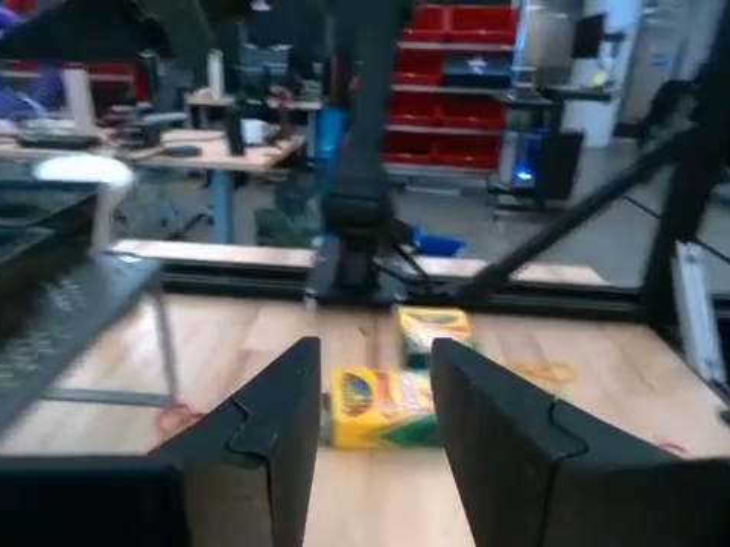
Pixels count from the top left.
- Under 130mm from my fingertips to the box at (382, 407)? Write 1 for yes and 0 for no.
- 0
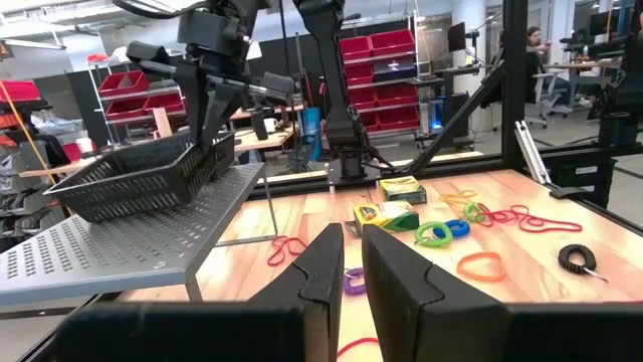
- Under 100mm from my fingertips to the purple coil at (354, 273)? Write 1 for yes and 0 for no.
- 0
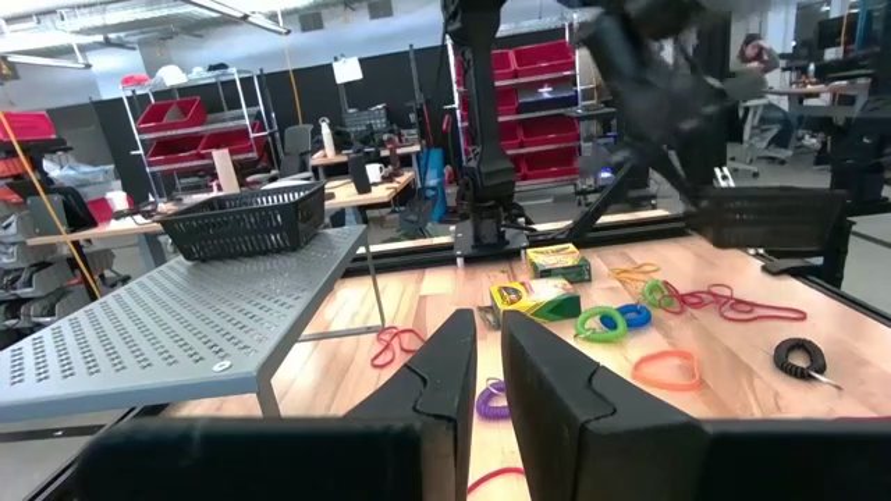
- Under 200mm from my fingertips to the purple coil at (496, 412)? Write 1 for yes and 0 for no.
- 0
